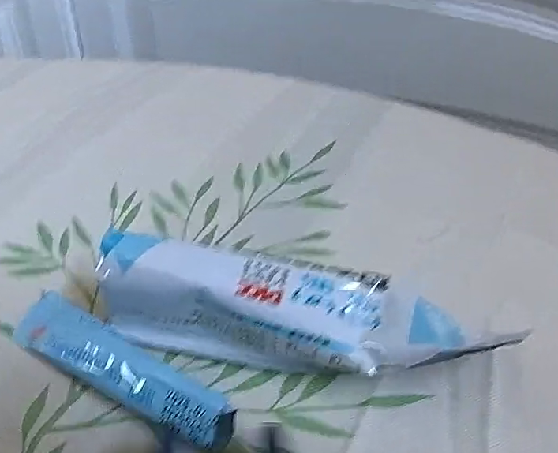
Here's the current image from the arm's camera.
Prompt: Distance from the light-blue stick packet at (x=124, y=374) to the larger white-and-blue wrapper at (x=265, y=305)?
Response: 4.5cm.

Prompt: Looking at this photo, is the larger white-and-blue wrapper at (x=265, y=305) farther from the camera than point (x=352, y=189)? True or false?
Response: False.

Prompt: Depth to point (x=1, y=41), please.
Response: 51.3cm.

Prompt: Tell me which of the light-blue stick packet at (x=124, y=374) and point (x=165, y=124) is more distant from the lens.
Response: Point (x=165, y=124).

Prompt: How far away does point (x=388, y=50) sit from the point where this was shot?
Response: 50.4cm.

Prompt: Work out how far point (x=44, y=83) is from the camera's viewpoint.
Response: 34.0cm.

